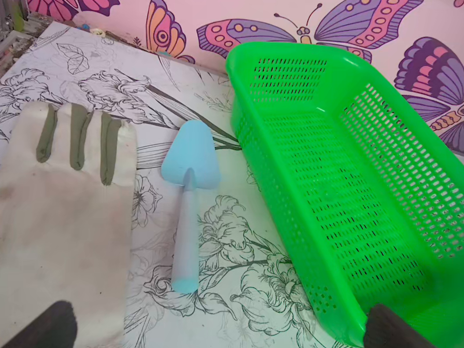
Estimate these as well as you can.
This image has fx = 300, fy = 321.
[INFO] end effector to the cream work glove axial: 5.7 inches
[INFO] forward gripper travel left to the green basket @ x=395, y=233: 10.0 inches
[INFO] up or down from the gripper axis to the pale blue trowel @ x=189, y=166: down
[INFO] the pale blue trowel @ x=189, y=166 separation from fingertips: 10.8 inches
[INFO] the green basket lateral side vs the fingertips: right
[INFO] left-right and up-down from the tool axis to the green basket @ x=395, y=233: 9.4 inches to the right and 7.5 inches down
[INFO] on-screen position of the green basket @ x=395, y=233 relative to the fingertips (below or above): above
